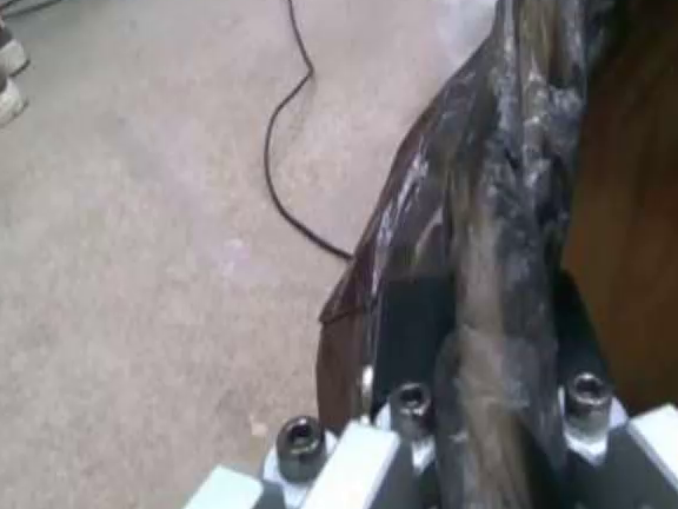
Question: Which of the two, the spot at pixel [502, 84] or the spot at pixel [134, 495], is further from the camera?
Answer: spot at pixel [134, 495]

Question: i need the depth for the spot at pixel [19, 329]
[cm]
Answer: 87.0

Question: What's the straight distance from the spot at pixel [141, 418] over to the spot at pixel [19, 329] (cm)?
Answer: 26.1

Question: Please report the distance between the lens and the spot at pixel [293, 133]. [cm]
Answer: 104.9

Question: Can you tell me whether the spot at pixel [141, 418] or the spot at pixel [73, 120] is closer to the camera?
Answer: spot at pixel [141, 418]

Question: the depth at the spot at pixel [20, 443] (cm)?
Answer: 74.4

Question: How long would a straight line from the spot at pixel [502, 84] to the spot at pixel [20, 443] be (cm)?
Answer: 76.7

